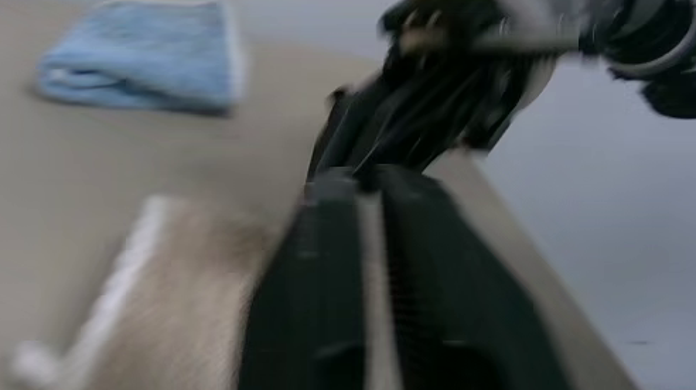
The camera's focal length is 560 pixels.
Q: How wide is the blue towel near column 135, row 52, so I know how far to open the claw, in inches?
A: 5.4 in.
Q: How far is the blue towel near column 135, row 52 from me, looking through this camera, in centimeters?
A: 41.6 cm.
